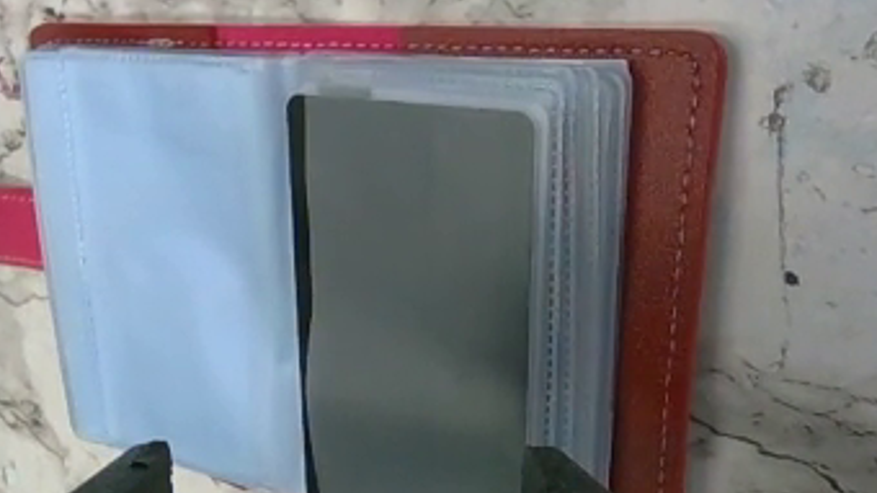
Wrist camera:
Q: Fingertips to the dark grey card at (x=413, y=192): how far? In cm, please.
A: 5.1
